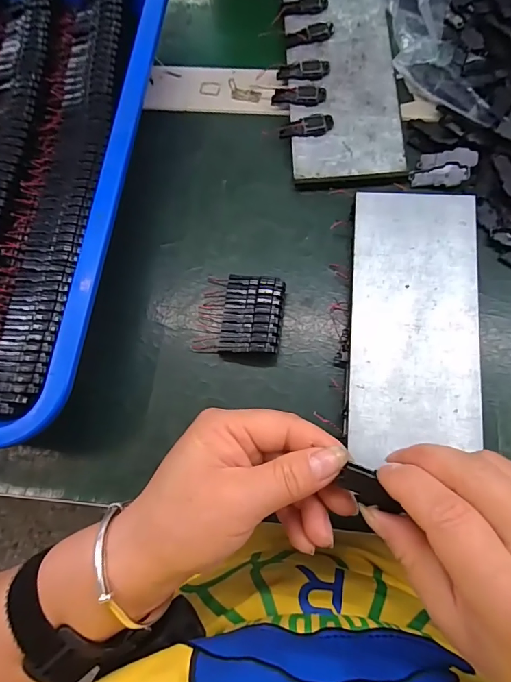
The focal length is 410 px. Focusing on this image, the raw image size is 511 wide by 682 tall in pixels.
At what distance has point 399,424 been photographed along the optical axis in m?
0.239

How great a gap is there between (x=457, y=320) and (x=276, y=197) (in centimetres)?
15.5

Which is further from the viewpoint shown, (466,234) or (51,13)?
(51,13)

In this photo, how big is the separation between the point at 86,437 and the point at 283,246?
186 millimetres

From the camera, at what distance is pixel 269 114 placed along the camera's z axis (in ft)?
1.081

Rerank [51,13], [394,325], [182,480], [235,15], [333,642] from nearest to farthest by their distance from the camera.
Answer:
[182,480]
[333,642]
[394,325]
[51,13]
[235,15]

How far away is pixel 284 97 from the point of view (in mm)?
322

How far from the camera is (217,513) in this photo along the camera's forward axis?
0.174 metres

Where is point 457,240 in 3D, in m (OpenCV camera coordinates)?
(0.133, -0.065, 0.268)

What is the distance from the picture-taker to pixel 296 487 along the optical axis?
18.1 cm

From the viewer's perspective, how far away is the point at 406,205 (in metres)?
0.280

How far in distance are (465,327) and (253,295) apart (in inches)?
5.36

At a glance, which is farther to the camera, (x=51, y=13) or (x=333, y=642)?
(x=51, y=13)

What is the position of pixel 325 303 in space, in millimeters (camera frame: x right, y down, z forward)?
(49, -25, 282)

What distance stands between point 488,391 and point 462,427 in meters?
0.038

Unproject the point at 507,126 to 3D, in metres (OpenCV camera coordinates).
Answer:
(0.177, -0.149, 0.292)

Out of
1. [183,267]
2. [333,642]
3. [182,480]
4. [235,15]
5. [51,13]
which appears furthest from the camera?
[235,15]

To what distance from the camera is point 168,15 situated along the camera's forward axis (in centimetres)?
36.8

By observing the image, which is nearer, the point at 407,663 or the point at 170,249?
the point at 407,663

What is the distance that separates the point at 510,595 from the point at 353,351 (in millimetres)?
151

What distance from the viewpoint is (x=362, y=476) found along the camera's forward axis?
7.32 inches

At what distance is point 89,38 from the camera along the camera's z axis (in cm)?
32.7

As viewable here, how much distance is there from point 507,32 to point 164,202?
11.23 inches
